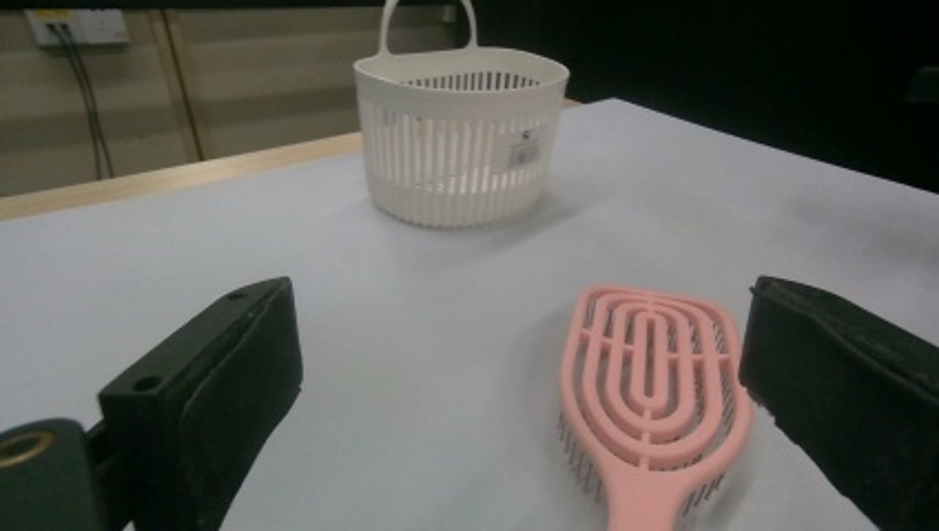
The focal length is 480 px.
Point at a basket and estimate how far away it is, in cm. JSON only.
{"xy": [461, 138], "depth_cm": 30.5}
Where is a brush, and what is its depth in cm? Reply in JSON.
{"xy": [647, 403], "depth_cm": 18.6}
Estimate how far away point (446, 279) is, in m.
0.30
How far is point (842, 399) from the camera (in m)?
0.07
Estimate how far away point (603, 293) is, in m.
0.25
